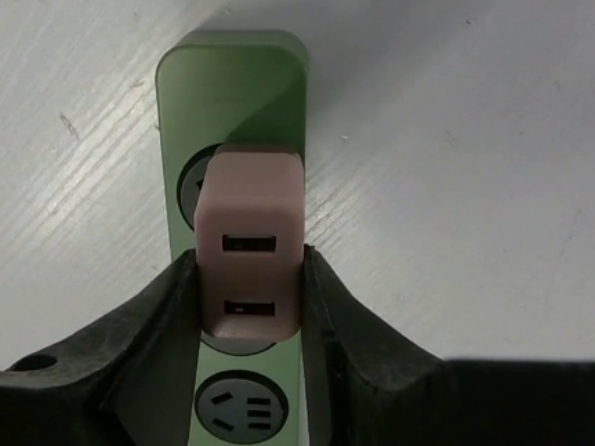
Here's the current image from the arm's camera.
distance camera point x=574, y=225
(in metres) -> 0.21
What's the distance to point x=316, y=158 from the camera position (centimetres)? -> 20
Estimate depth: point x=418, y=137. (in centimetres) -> 19
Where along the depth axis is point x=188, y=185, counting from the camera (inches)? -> 7
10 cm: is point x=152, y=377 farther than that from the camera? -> no
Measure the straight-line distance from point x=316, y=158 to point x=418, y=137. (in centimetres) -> 4
